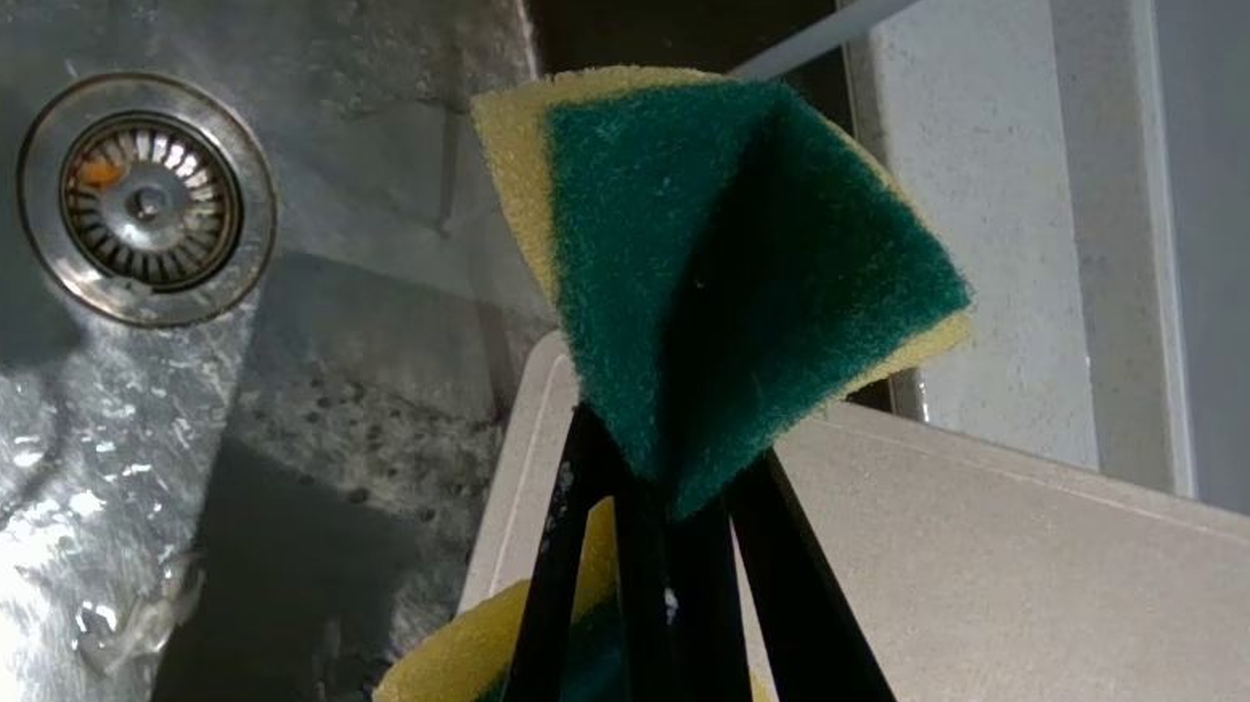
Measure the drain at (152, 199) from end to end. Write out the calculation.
Actual size ≈ 11.6 cm
Endpoints: (21, 199), (272, 199)
Apparent size = 272 - 21 = 251 px
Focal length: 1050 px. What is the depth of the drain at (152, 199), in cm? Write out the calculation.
Depth = focal length * actual size / apparent size = 1050 * 11.6 / 251 = 48.5 cm
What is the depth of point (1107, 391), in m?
0.592
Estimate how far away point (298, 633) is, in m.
0.545
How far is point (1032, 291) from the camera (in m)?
0.596
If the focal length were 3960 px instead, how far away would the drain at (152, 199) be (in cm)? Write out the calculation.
Depth = focal length * actual size / apparent size = 3960 * 11.6 / 251 = 183.0 cm
